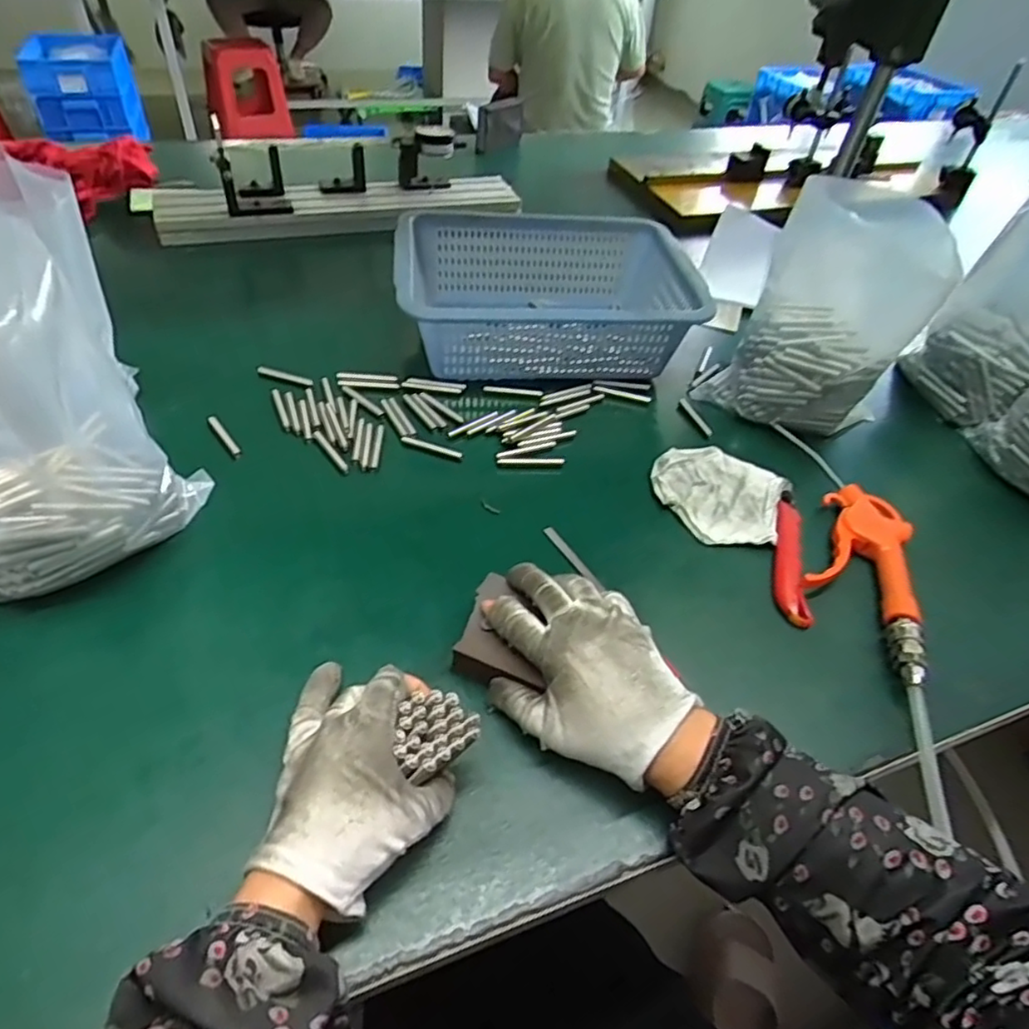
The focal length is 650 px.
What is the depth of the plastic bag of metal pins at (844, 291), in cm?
58.6
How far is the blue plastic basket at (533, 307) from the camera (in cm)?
69.3
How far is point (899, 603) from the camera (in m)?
0.48
